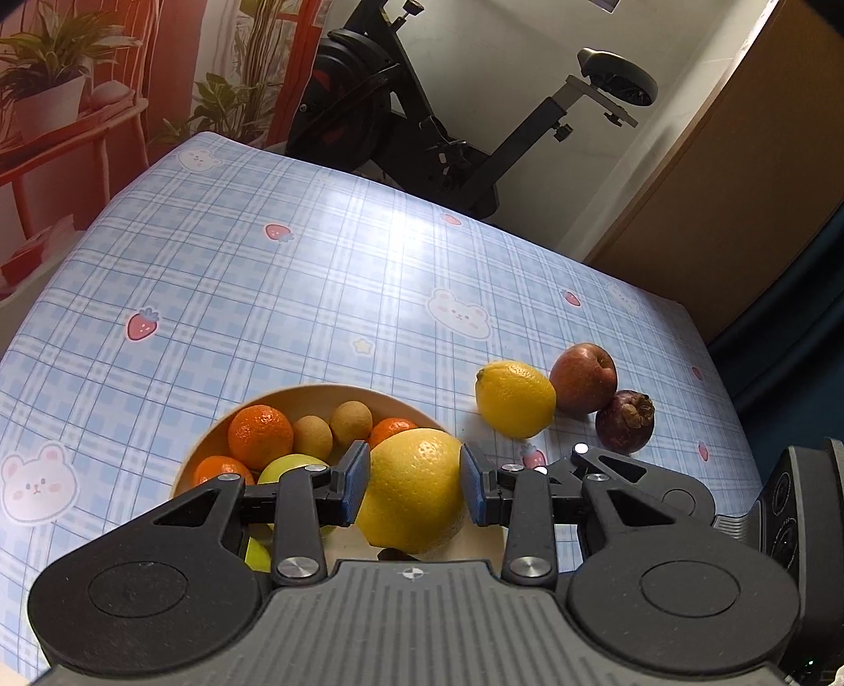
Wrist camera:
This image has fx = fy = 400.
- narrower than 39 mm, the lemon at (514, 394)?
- No.
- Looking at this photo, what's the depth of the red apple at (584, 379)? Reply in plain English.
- The distance from the camera to the red apple at (584, 379) comes out to 306 mm.
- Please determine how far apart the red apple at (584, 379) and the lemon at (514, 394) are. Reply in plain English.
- Measured in 3D, the distance from the red apple at (584, 379) to the lemon at (514, 394) is 81 mm.
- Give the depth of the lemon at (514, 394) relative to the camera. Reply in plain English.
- In camera coordinates, the lemon at (514, 394) has a depth of 270 mm.
